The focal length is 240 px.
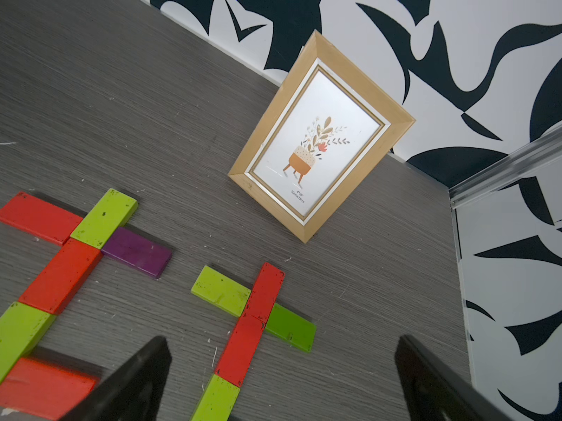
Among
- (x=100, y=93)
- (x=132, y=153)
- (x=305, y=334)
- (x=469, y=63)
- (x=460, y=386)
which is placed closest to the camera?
(x=460, y=386)

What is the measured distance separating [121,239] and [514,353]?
566mm

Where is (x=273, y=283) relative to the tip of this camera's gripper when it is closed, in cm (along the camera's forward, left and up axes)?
(18.9, 1.3, -3.1)

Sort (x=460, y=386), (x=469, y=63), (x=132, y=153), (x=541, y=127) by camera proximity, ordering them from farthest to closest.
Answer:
(x=541, y=127) → (x=469, y=63) → (x=132, y=153) → (x=460, y=386)

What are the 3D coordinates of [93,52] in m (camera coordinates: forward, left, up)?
(0.359, 0.278, 0.220)

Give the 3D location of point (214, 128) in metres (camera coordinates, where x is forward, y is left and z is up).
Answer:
(0.374, 0.104, 0.120)

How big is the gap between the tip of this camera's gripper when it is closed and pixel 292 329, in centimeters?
19.2

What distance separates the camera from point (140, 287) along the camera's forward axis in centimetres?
24.9

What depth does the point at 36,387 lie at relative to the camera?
18.7cm

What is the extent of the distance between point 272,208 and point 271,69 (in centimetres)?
30.2

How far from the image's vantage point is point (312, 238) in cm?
34.8

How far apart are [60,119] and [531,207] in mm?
742

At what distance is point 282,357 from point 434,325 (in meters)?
0.258

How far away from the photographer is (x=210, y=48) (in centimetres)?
45.4

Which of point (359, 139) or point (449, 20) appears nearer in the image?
point (359, 139)

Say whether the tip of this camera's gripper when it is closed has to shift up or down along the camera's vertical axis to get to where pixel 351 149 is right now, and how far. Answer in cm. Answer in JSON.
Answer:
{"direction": "up", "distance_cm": 11.9}

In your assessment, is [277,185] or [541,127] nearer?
[277,185]

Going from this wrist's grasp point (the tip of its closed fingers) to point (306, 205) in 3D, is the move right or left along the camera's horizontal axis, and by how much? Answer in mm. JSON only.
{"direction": "right", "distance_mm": 31}

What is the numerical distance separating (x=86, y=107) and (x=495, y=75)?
2.031ft

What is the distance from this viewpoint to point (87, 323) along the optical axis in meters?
0.223

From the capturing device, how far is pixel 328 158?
290 mm

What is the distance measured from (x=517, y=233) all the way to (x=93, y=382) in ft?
2.081

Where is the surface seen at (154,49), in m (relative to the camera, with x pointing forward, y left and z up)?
(0.403, 0.212, 0.252)

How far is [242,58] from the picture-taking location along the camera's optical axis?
475mm

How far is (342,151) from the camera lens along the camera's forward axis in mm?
283

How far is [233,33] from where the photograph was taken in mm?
450
